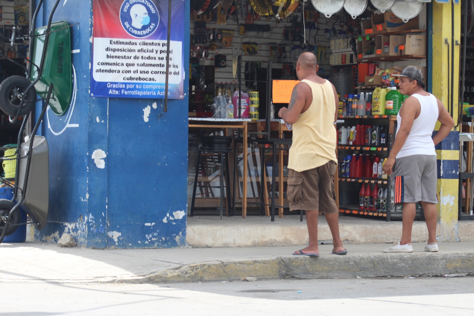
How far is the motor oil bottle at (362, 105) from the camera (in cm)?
1904.7
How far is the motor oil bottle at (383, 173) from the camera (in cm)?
1865.6
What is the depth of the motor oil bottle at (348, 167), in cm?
1965.6
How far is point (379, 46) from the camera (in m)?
19.219
